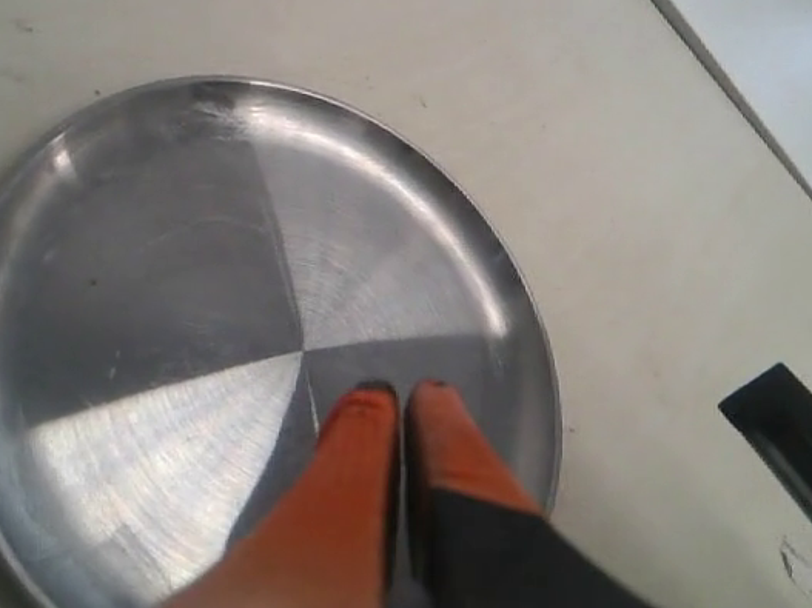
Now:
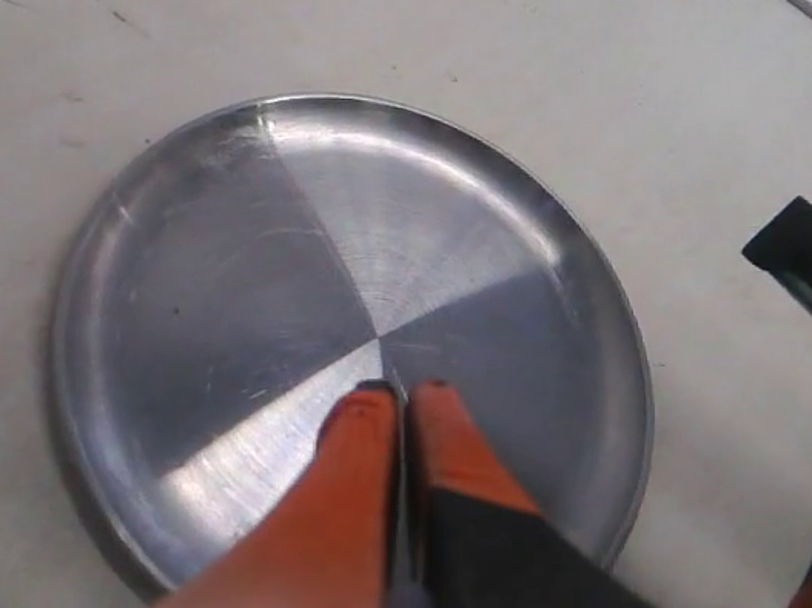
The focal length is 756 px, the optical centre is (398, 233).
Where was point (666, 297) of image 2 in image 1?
[586, 366]
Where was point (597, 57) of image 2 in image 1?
[560, 118]
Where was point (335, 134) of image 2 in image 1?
[300, 132]
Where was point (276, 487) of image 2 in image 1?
[166, 492]
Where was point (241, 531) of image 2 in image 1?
[118, 535]
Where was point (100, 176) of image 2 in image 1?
[39, 118]
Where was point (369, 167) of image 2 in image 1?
[325, 173]
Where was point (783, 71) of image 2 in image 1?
[722, 172]
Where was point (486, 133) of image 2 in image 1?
[445, 166]
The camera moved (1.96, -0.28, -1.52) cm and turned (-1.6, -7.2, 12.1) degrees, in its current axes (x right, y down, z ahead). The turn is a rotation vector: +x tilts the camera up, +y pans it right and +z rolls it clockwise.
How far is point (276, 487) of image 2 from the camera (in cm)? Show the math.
Match in image 1: (166, 492)
Lens distortion: small
Without the rotation = (166, 492) rotated by (1.6, 7.2, -12.1) degrees = (322, 494)
Disparity in x = 322 - 276 = 46 px
Pixels from centre = 322 - 398 = -76 px
Depth = (focal length * move right - pixels from centre * move ahead) / disparity = (756 * 1.96 - (-76) * (-1.52)) / 46 = (1481.76 - 115.52) / 46 = 1366.24 / 46 = 29.7 cm
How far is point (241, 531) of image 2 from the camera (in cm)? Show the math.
Match in image 1: (118, 535)
Lens distortion: small
Without the rotation = (118, 535) rotated by (1.6, 7.2, -12.1) degrees = (287, 542)
Disparity in x = 287 - 241 = 46 px
Pixels from centre = 287 - 398 = -111 px
Depth = (focal length * move right - pixels from centre * move ahead) / disparity = (756 * 1.96 - (-111) * (-1.52)) / 46 = (1481.76 - 168.72) / 46 = 1313.04 / 46 = 28.5 cm
